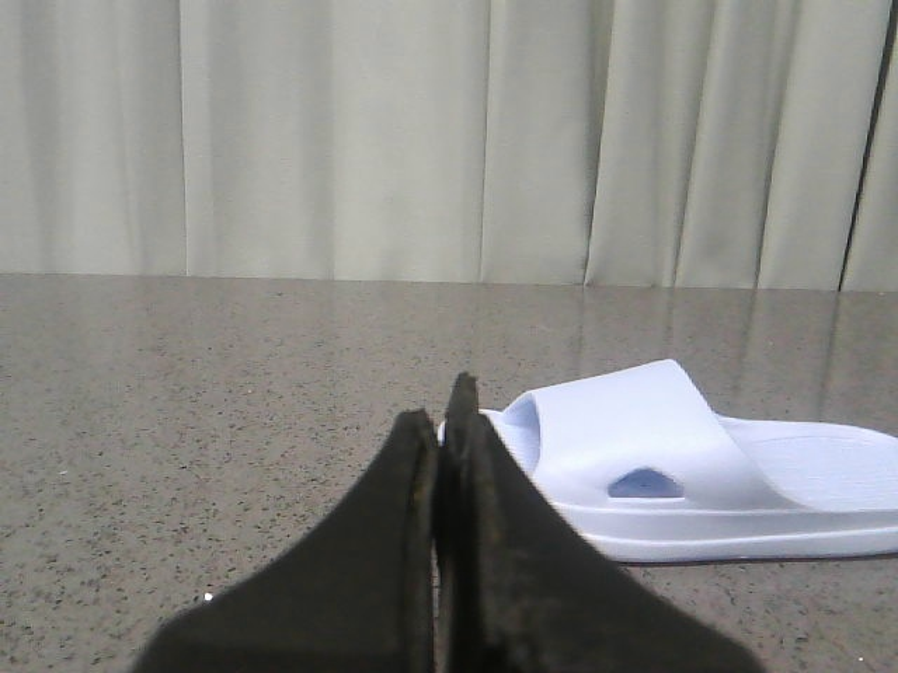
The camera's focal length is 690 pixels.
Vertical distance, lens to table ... 177 millimeters
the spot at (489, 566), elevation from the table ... 131 millimeters
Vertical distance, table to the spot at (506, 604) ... 133 millimeters
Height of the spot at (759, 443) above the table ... 21 millimeters
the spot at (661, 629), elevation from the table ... 133 millimeters
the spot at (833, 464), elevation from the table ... 22 millimeters
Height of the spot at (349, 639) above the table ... 136 millimeters
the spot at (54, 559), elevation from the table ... 0 millimeters
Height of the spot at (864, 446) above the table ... 27 millimeters
